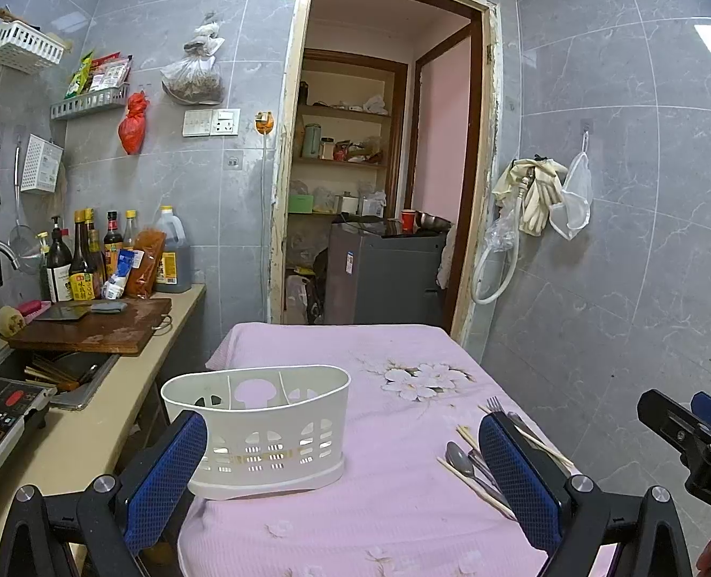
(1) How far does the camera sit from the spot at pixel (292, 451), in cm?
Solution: 28.9cm
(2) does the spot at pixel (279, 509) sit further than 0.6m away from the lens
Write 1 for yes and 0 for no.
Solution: 0
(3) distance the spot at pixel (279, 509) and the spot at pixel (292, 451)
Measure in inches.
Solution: 2.8in
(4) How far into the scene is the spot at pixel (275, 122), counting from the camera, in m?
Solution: 0.878m
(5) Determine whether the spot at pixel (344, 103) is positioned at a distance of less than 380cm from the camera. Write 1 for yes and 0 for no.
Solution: 1
